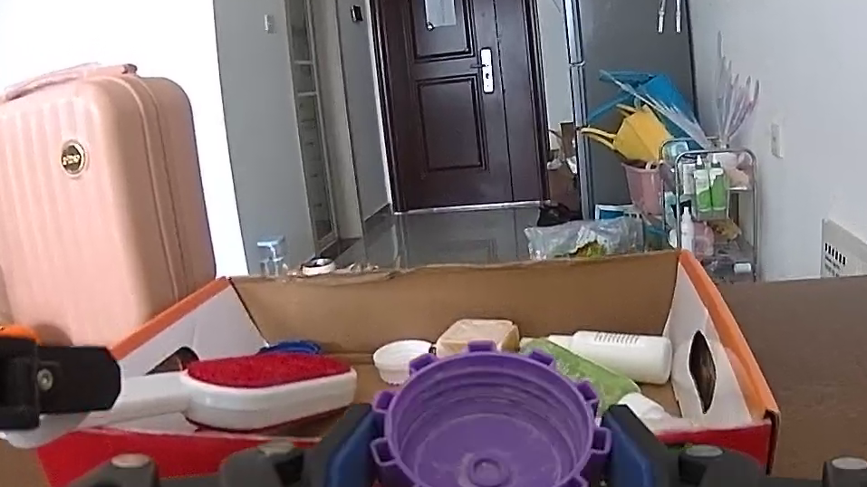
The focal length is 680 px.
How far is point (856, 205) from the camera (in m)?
1.19
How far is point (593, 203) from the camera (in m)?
3.08
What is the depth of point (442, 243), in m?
3.98
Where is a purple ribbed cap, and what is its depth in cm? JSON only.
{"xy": [490, 454], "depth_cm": 13.4}
